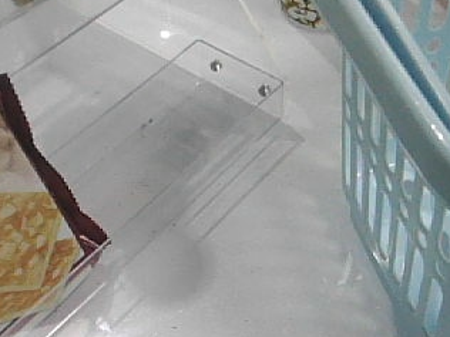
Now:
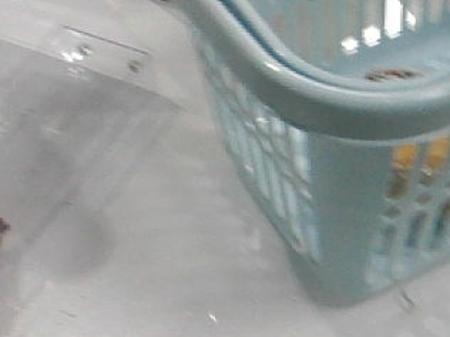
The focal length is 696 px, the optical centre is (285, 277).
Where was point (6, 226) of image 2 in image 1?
[108, 241]
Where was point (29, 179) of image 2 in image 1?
[138, 193]
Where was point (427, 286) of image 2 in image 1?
out of view
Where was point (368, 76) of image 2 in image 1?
out of view
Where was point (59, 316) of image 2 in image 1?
out of view
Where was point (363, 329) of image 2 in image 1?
out of view
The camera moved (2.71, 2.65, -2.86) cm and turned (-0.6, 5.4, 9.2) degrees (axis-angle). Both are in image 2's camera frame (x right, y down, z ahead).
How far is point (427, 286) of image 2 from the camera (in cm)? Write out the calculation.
In image 1: out of view, so can't triangulate
Depth ≈ 43.2 cm
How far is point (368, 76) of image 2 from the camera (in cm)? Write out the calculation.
In image 1: out of view, so can't triangulate
Depth ≈ 52.6 cm
